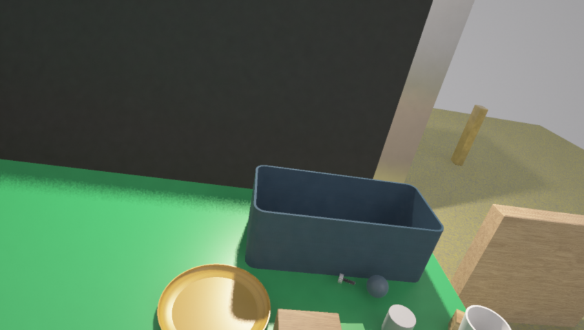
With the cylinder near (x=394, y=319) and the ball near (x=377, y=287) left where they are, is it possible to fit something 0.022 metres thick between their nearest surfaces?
Yes.
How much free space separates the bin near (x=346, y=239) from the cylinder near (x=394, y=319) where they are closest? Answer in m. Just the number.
0.103
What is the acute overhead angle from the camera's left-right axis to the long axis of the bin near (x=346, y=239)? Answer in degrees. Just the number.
3
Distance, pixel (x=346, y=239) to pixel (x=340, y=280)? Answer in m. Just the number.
0.087
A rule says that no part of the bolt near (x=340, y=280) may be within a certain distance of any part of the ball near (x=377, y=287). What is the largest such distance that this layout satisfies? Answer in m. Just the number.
0.022
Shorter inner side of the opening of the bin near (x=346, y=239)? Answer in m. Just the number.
0.170
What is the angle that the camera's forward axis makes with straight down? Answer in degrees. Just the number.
62
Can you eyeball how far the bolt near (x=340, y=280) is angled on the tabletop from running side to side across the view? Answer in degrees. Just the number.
17
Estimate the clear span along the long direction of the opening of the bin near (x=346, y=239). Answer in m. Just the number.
0.373
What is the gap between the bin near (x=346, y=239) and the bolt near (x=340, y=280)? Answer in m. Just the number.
0.006
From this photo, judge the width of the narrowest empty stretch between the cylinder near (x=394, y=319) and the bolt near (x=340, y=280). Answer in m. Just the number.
0.087
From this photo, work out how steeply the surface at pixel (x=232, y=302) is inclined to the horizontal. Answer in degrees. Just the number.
0
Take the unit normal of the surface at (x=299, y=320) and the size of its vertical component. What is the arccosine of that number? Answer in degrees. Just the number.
0
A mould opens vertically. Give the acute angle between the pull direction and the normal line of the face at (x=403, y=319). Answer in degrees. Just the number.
0
